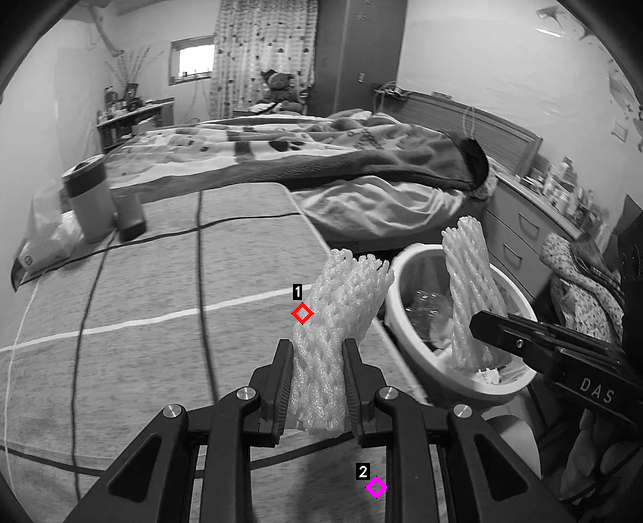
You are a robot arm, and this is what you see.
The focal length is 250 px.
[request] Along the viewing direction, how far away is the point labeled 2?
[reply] ~130 mm
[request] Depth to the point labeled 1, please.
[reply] ~130 mm
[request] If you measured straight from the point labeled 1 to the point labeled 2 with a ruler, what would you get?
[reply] ~141 mm
